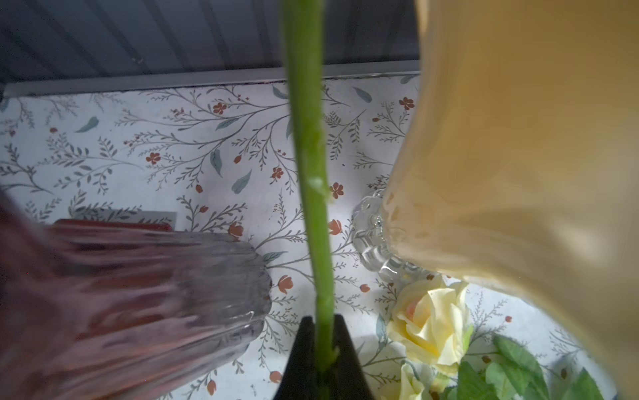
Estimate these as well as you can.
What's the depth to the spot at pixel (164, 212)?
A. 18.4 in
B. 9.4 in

B.

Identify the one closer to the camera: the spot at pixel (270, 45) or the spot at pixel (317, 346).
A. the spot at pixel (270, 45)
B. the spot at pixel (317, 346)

B.

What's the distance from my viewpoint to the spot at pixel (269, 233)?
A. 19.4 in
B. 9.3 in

B.

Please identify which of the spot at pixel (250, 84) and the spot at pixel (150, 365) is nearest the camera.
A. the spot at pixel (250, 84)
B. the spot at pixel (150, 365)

B.

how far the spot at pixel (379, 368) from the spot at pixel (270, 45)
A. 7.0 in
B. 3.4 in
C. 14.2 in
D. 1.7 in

C.

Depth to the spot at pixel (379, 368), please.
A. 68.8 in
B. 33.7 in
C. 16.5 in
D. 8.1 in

D.

